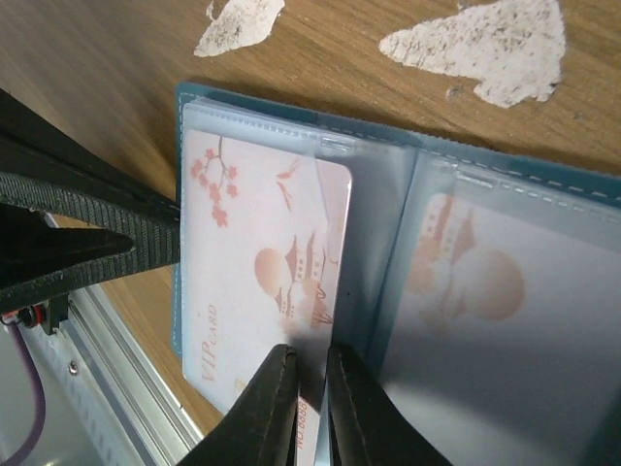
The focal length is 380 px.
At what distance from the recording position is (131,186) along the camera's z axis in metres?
0.118

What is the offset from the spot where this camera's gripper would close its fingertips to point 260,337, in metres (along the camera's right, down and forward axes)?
(-0.014, -0.006, 0.004)

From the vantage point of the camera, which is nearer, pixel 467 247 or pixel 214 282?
pixel 467 247

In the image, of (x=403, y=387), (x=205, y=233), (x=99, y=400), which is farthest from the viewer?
(x=99, y=400)

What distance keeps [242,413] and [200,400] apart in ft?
0.365

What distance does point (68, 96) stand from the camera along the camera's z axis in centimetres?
18.0

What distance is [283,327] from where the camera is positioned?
0.306ft

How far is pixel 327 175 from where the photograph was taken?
76 millimetres

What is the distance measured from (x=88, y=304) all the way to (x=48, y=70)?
0.417 ft

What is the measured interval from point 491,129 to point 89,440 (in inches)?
12.32

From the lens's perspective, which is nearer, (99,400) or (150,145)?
(150,145)

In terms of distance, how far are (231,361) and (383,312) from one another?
53mm

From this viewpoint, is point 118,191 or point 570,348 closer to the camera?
point 570,348

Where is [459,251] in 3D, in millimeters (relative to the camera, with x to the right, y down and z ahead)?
(27, 3, 71)

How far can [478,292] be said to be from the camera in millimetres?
70

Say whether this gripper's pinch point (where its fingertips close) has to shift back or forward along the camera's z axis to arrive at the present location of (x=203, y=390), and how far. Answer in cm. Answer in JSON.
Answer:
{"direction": "forward", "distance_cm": 3.3}

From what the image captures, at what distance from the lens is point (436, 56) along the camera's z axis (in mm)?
73

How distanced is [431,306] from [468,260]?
0.012 metres

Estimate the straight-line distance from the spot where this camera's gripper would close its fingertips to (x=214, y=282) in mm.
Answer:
36

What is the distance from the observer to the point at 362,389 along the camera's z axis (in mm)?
68

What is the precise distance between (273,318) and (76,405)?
250mm

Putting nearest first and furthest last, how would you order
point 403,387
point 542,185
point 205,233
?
point 542,185 < point 403,387 < point 205,233

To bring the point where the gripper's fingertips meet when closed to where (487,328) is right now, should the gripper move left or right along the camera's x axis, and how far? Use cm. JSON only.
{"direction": "right", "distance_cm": 3.2}

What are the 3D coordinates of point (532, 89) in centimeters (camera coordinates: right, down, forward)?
(3.8, -2.5, 6.4)

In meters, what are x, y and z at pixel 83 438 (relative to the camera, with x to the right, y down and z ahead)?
(-0.164, 0.147, 0.270)

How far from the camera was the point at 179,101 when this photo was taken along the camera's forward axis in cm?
12.2

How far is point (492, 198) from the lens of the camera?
66 millimetres
